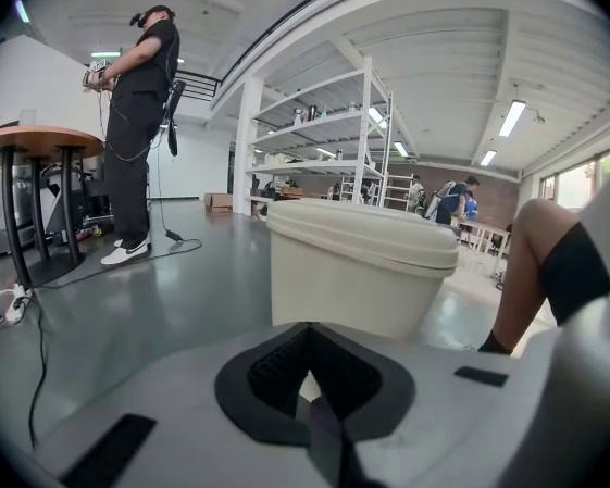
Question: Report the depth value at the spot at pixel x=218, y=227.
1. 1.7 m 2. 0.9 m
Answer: 1. 1.7 m

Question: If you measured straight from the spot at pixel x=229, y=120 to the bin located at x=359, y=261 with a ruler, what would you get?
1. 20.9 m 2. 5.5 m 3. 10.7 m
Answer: 2. 5.5 m

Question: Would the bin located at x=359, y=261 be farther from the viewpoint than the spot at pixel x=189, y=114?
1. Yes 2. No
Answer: 2. No

